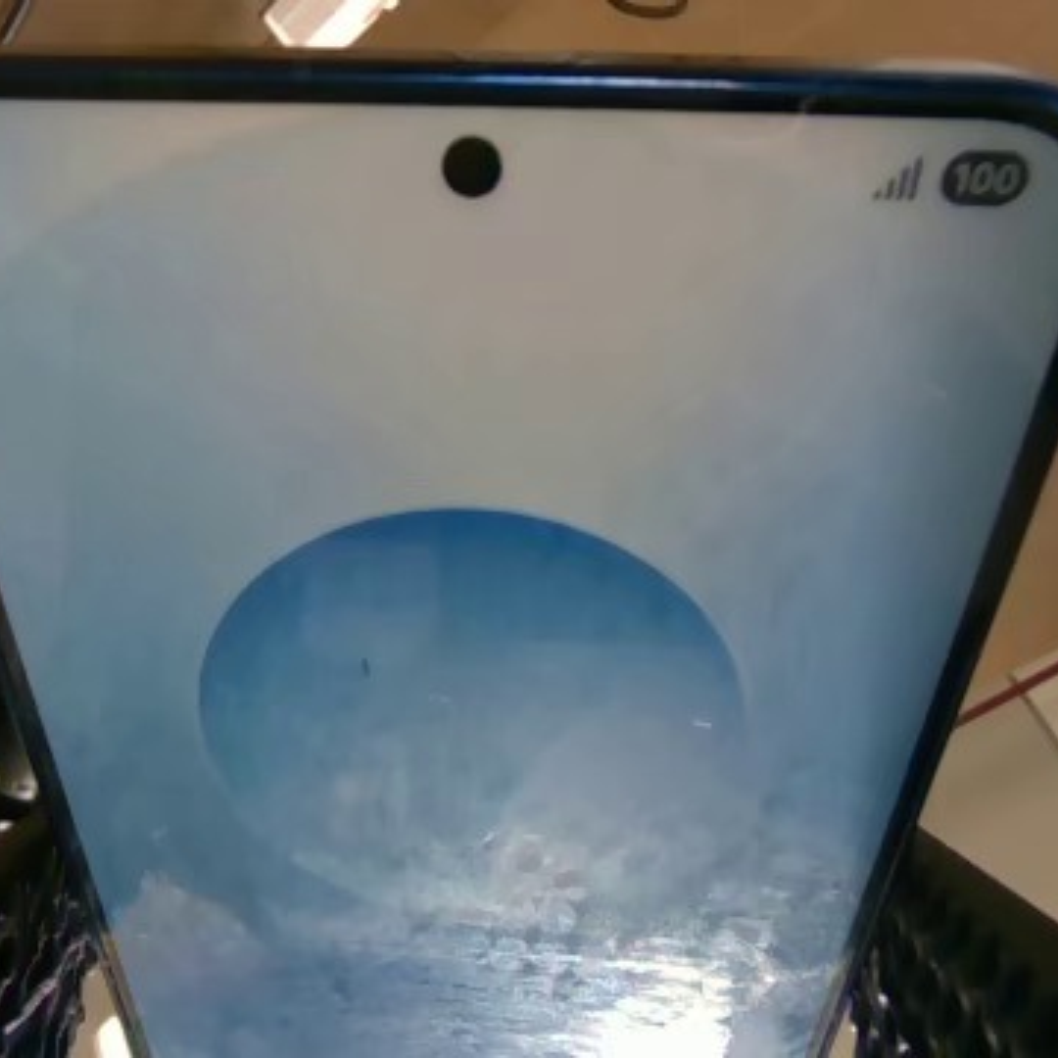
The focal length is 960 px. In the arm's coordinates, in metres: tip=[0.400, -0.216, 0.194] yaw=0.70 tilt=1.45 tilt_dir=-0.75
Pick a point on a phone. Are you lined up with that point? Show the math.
Phone: pixel (492, 395)
Going straight down, the gripper lands at: (474, 867)
Error right in the picture ≈ 0.035 m
Error up in the picture ≈ 0.016 m
Picture right, in the arm's axes = (cos(yaw), sin(yaw)) = (cos(0.70), sin(0.70)) = (0.765, 0.644)
Picture up, in the arm's axes = (-sin(yaw), cos(yaw)) = (-0.644, 0.765)
Move = error right · picture right + error up · picture up = 0.035 · (0.765, 0.644) + 0.016 · (-0.644, 0.765) = (0.016, 0.035) m
New position = tip + move = (0.400, -0.216) + (0.016, 0.035) = (0.416, -0.181) m
Length of the move = √(0.016² + 0.035²) = 0.038 m
Lined up (within 0.02 m)? 0.038 ≥ 0.02, so no
